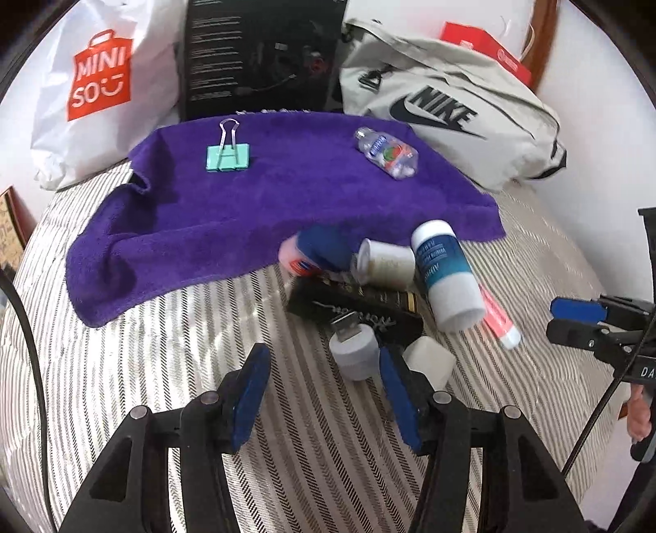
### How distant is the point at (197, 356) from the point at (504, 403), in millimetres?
around 197 mm

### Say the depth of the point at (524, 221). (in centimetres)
around 28.5 cm

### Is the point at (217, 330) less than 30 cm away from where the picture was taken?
yes

